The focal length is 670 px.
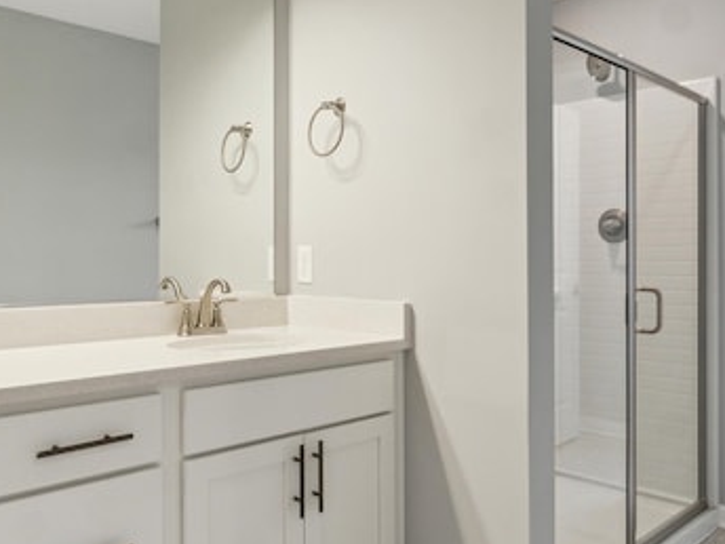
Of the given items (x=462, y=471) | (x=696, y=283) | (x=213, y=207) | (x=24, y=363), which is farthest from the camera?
(x=696, y=283)

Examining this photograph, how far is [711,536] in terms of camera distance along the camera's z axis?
276cm

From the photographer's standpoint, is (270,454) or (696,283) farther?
(696,283)

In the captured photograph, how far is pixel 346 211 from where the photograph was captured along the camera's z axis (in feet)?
6.95

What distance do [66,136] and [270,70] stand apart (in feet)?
2.37

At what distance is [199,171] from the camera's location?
2196mm

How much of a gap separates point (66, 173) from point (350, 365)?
96cm

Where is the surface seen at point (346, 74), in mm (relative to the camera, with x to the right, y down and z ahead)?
(-49, -624, 2121)

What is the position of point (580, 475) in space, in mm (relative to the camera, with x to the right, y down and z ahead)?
(783, 728, 2413)

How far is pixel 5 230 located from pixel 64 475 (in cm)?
79

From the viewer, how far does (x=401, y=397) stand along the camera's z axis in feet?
6.46

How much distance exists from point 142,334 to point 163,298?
5.0 inches

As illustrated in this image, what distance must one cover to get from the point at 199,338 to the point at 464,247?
2.81 ft

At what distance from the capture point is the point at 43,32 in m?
1.86

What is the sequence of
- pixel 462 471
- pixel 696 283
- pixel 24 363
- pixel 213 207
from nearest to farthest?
pixel 24 363 < pixel 462 471 < pixel 213 207 < pixel 696 283

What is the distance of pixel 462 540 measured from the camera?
1824 millimetres

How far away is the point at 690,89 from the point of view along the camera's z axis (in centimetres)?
284

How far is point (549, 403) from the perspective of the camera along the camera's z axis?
68.5 inches

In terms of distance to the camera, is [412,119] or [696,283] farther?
[696,283]

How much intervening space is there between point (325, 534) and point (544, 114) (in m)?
1.21

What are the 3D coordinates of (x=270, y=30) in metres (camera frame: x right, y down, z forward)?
(-0.31, -0.83, 2.31)

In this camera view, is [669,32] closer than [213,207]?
No

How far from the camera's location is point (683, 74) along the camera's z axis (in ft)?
9.70
